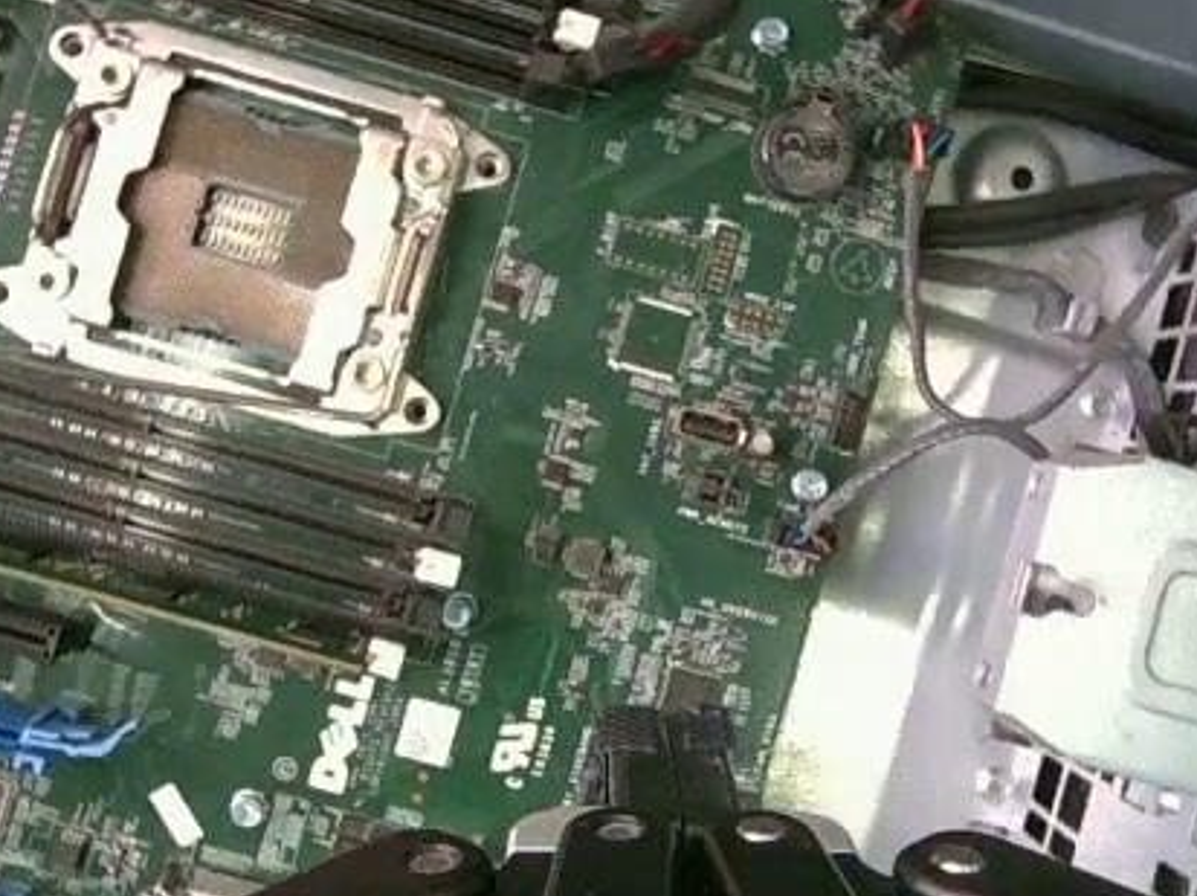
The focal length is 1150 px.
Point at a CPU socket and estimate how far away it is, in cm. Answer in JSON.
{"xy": [242, 213], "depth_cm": 24.8}
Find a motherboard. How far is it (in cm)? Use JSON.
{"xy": [253, 401], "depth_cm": 24.6}
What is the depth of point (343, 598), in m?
0.25
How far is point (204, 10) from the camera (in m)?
0.25
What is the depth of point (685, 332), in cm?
25.5
